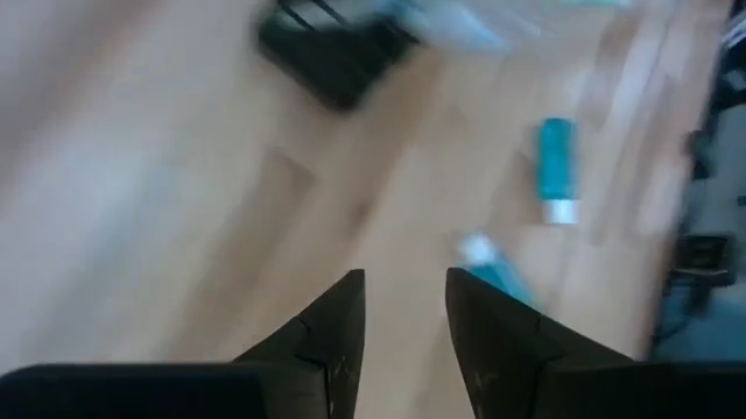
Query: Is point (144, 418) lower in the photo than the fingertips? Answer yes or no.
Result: Yes
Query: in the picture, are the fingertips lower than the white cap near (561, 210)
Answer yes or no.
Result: Yes
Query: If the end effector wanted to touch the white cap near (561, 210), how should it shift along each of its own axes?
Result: Right 147 mm, down 51 mm and forward 204 mm
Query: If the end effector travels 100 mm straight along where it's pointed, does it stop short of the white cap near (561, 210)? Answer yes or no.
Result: Yes
